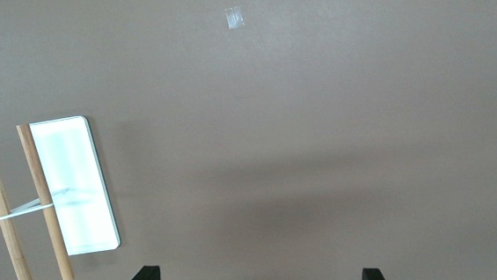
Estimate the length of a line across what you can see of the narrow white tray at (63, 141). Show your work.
Physical size ≈ 24.1 cm
Edges: (57, 120), (95, 251)
Size in pixels = √((95 − 57)² + (251 − 120)²) = 136 px
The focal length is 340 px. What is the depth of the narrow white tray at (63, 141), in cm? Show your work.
Distance from the camera = focal length × physical size / size in pixels = 340 × 24.1 / 136 = 60.2 cm
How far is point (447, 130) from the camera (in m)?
0.554
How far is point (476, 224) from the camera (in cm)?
58.1
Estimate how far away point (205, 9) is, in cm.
53.3
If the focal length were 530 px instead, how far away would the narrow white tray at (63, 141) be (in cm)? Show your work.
Distance from the camera = focal length × physical size / size in pixels = 530 × 24.1 / 136 = 93.9 cm
